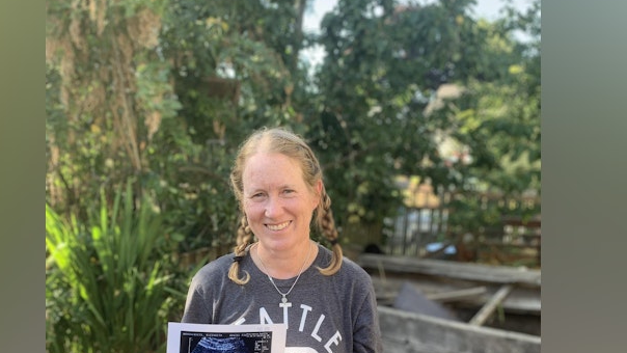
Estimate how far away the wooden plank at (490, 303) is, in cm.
376.6
